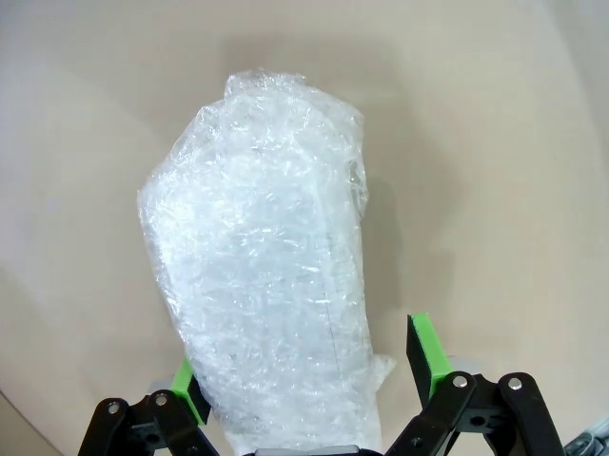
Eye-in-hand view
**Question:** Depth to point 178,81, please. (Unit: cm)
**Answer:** around 14.4 centimetres

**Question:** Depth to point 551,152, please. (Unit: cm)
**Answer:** around 15.6 centimetres

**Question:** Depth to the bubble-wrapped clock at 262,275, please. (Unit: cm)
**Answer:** around 9.0 centimetres

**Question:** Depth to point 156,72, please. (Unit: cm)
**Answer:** around 14.3 centimetres

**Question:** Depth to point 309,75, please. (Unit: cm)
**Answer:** around 14.6 centimetres

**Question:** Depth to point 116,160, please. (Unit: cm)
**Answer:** around 15.4 centimetres

